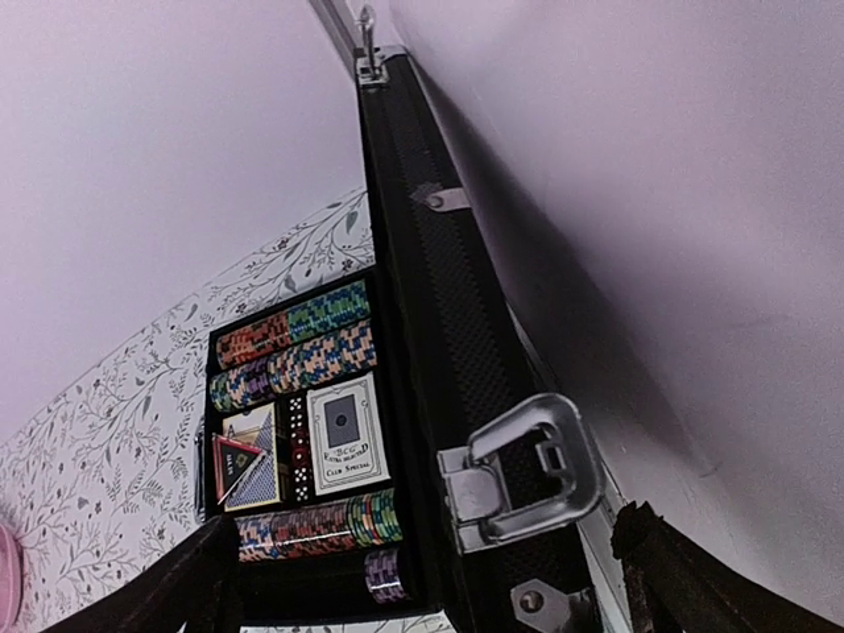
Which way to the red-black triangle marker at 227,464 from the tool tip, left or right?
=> Left, I think.
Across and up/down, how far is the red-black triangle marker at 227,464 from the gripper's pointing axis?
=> You'd move 17.5 cm left and 18.6 cm down.
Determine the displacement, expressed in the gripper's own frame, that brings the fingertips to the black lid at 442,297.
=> Shift 0.4 cm right, 3.4 cm up and 6.2 cm forward.
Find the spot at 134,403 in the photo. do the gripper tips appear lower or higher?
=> In the photo, the gripper tips appear lower than the spot at 134,403.
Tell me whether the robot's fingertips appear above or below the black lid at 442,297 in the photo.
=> In the photo, the robot's fingertips are below the black lid at 442,297.
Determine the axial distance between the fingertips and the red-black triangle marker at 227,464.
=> 20.6 cm along the approach axis.
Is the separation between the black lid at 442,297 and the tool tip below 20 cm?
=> yep
